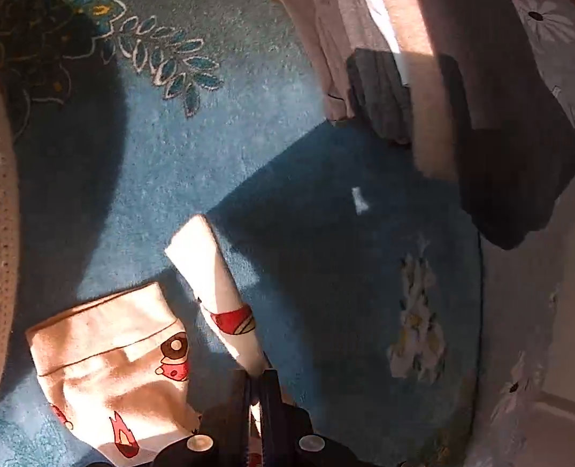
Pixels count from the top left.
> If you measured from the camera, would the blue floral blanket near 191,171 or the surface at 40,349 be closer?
It's the surface at 40,349.
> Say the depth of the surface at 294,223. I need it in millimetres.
Somewhere near 310 millimetres.
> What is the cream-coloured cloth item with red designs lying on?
A blue floral fabric surface
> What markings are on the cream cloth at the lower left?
It has small red cartoon-like designs with dark outlines.
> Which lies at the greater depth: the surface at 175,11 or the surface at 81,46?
The surface at 175,11, it's more distant.
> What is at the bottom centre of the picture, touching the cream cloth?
A dark gripper
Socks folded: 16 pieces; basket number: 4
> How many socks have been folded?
16 pieces
